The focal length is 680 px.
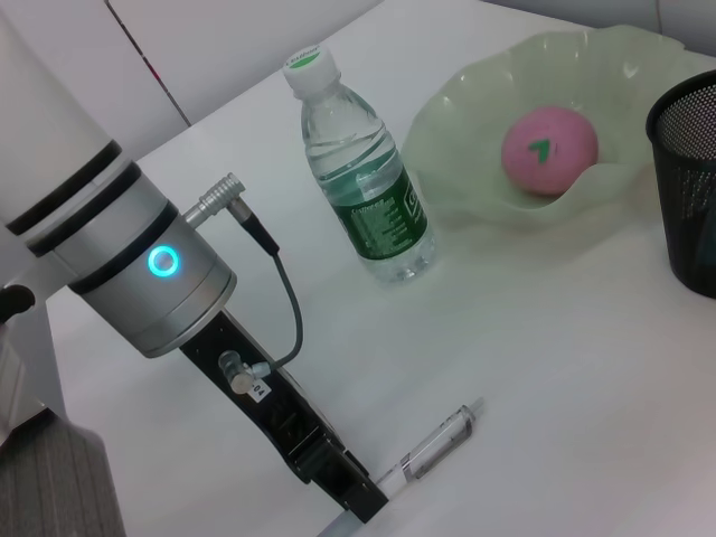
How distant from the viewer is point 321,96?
425mm

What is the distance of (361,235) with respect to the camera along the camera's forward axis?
1.591 feet

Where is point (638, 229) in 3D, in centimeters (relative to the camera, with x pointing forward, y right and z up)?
(46.0, 18.3, 2.7)

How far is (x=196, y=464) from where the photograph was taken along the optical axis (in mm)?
464

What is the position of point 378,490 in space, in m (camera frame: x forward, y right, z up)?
(0.370, 0.007, -0.120)

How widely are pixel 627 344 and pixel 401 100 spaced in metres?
0.405

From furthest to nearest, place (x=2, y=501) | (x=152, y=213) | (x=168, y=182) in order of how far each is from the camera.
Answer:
(x=2, y=501) > (x=168, y=182) > (x=152, y=213)

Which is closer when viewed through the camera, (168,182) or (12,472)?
(168,182)

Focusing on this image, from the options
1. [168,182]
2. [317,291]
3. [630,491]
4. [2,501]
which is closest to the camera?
[630,491]

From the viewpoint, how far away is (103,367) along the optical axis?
22.99 inches

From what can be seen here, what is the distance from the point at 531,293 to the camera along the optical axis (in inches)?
17.94

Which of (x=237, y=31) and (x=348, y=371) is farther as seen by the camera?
(x=237, y=31)

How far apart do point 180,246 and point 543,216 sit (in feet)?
0.836

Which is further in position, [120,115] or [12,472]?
[12,472]

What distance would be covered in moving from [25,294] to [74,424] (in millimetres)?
304

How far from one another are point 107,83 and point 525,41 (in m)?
0.515

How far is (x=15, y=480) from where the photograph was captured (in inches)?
67.47

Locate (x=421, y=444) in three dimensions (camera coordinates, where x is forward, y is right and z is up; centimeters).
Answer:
(39.8, 3.2, -10.2)

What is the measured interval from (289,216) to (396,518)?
0.336m

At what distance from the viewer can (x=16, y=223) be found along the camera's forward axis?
27.1 cm

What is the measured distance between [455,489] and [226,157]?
1.709ft

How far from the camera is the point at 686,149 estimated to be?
0.403m

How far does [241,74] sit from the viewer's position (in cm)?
90.2
